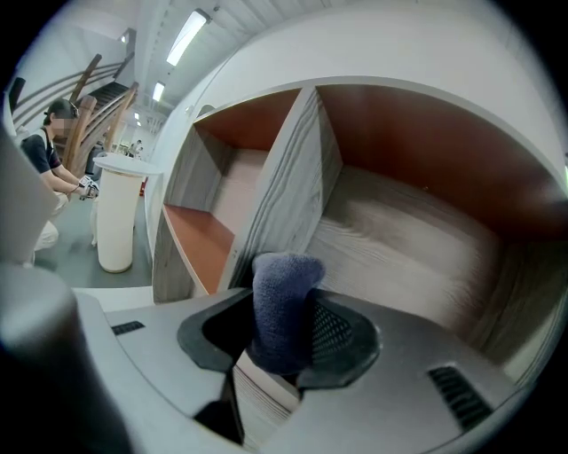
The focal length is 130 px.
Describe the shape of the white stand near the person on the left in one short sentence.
It is an upright, roughly cylindrical column with a wider flat top.
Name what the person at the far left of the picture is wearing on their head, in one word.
Cap
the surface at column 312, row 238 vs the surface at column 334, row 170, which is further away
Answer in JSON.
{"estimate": "surface at column 312, row 238"}
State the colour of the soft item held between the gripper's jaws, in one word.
Blue
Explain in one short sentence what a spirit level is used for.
A spirit level is used to check whether a surface is perfectly horizontal or vertical.
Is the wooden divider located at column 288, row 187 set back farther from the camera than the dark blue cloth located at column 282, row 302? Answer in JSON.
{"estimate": true}
